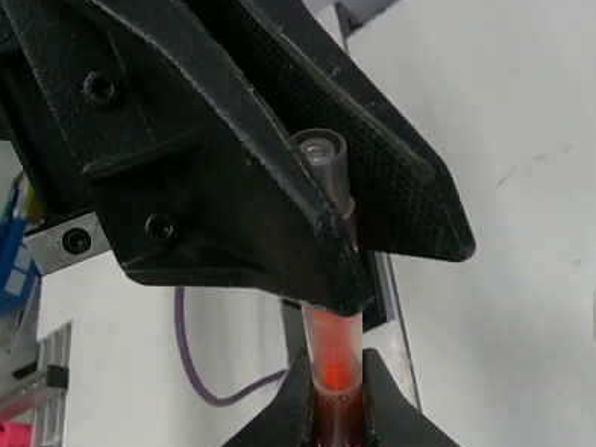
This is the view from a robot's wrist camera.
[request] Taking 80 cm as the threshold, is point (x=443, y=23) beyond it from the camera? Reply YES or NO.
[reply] NO
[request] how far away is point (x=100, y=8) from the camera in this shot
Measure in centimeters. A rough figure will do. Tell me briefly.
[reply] The distance from the camera to point (x=100, y=8) is 9 cm.
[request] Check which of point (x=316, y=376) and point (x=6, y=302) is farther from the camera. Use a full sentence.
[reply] Given point (x=316, y=376) and point (x=6, y=302), the farther one from the lens is point (x=6, y=302).
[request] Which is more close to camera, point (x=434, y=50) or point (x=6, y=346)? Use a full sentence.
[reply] When point (x=434, y=50) and point (x=6, y=346) are compared by distance to the camera, the closer is point (x=434, y=50).
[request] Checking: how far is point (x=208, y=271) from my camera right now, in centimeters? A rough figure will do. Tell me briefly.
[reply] Along the camera's viewing axis, point (x=208, y=271) is 11 cm out.
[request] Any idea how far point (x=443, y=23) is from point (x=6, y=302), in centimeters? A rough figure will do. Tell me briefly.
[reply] Straight-line distance, point (x=443, y=23) to point (x=6, y=302): 213 cm.
